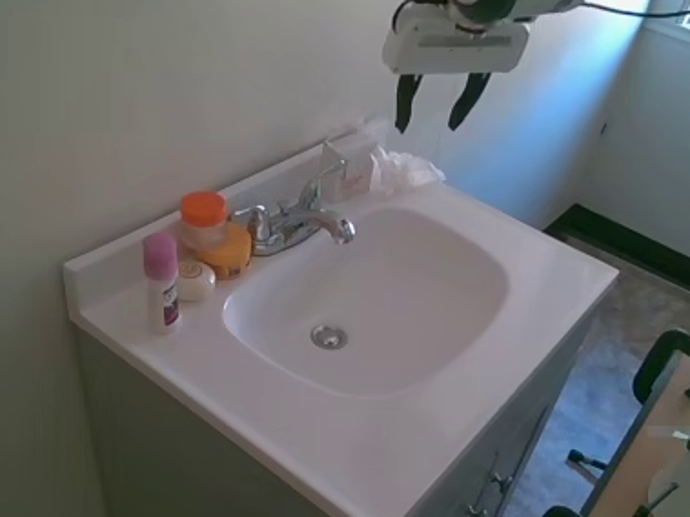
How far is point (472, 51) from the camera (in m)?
0.930
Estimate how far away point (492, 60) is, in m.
0.956
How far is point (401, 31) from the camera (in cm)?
86.9
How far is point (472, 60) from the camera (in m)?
0.942
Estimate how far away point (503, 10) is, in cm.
72.9
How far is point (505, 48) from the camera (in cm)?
94.8
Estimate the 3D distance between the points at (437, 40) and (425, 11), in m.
0.041
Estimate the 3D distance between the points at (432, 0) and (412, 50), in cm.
6.0
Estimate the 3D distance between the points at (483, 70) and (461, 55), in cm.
5.0
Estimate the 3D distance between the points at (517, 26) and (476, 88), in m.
0.101
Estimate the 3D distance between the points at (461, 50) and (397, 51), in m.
0.094
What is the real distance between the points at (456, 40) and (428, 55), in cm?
4.0
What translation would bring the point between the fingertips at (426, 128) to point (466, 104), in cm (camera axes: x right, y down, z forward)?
5.5, -2.8, -1.9
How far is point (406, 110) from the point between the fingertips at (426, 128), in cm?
6.5
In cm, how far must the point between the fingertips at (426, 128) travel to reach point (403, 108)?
6.8
